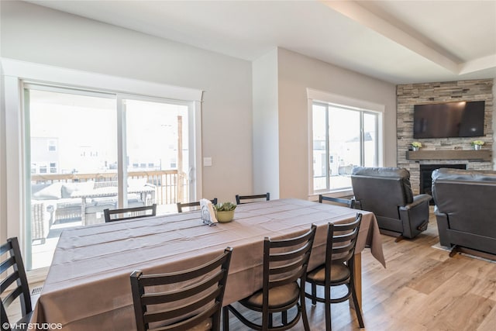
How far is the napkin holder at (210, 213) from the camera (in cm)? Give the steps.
Endpoints: (204, 198), (210, 225)
True span ~ 21.8 cm
Span in the image = sqrt((210 - 204)**2 + (225 - 198)**2) = 28 px
Focal length ~ 240 px
Distance from the camera = focal length * true span / span in the image = 240 * 21.8 / 28 = 186.9 cm
